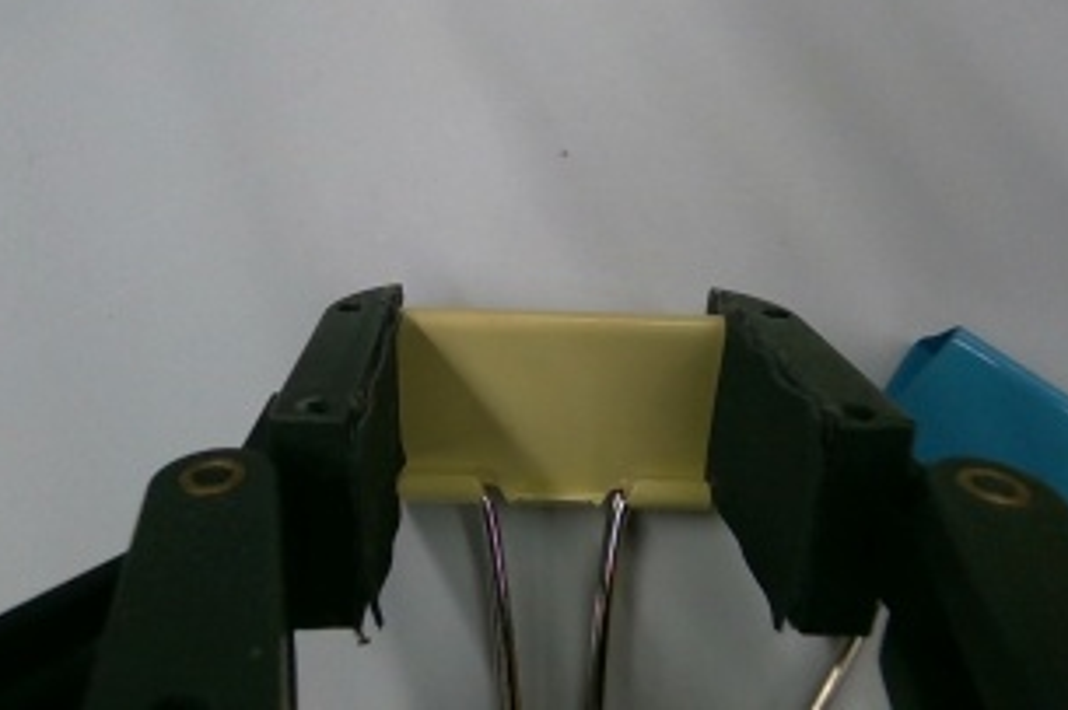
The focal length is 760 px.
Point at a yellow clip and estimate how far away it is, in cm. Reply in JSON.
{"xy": [551, 403], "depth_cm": 8.9}
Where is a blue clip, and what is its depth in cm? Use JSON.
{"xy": [1055, 452], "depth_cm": 9.0}
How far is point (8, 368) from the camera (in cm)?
12.8
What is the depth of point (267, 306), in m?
0.127
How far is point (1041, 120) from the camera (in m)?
0.122
